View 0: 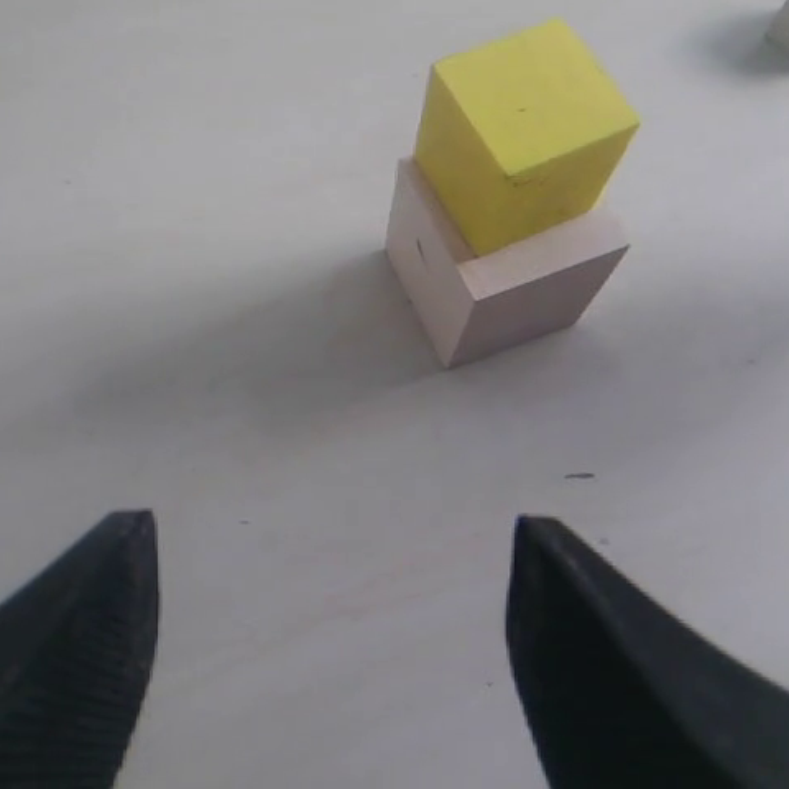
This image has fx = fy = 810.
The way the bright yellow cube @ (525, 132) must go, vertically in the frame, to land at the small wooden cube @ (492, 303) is down.
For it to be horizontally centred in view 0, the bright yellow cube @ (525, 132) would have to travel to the left.
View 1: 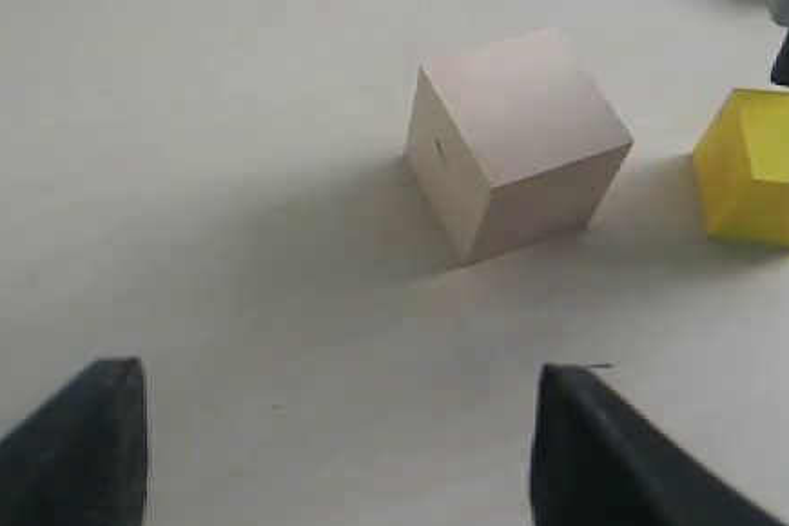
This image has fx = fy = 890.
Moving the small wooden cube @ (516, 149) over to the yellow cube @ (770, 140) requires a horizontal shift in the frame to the right.
